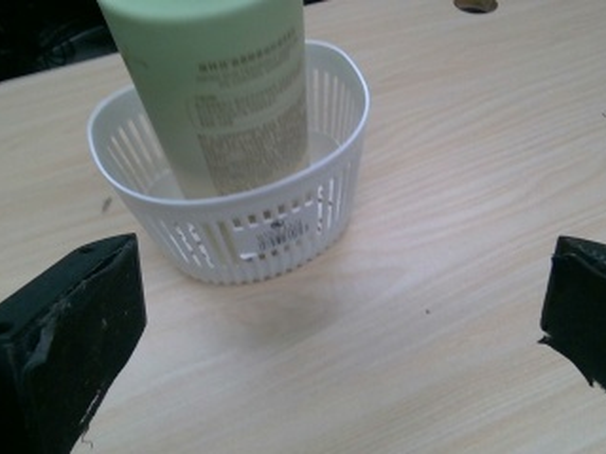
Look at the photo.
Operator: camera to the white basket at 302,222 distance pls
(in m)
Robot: 0.236 m
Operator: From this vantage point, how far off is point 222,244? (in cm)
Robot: 23.3 cm
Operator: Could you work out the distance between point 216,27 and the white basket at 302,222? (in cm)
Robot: 12.1 cm
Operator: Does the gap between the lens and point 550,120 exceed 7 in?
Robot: yes
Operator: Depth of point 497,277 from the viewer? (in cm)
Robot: 27.6 cm
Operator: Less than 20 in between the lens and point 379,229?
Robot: yes
